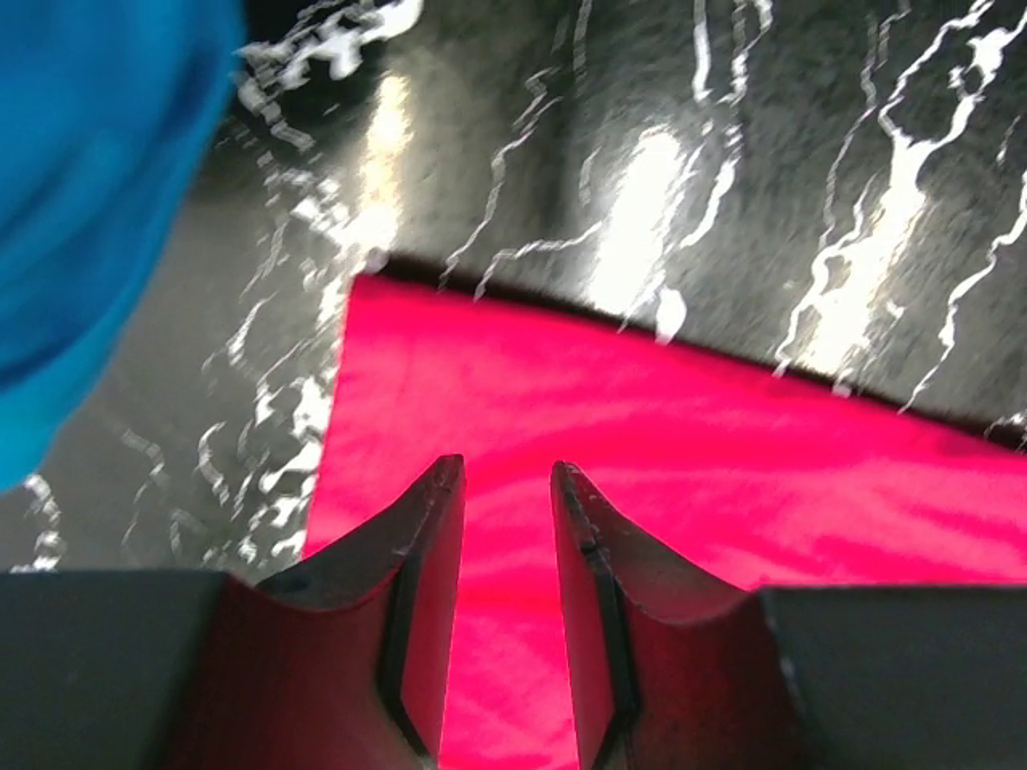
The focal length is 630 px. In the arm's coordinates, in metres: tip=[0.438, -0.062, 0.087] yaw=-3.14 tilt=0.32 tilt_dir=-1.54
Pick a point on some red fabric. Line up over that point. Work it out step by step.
Red fabric: pixel (775, 480)
Where the gripper would land: (512, 338)
Offset right in the picture ≈ 0.100 m
Offset up in the picture ≈ -0.056 m
Picture right, in the arm's axes = (cos(yaw), sin(yaw)) = (cos(-3.14), sin(-3.14)) = (-1.000, -0.002)
Picture up, in the arm's axes = (-sin(yaw), cos(yaw)) = (0.002, -1.000)
Move = offset right * picture right + offset up * picture up = 0.100 * (-1.000, -0.002) + (-0.056) * (0.002, -1.000) = (-0.100, 0.056) m
Goal = tip + move = (0.438, -0.062) + (-0.100, 0.056) = (0.338, -0.006) m
Length of the move = sqrt((-0.100)^2 + 0.056^2) = 0.115 m
Lined up before the move (within 0.02 m)? 0.115 >= 0.02, so no
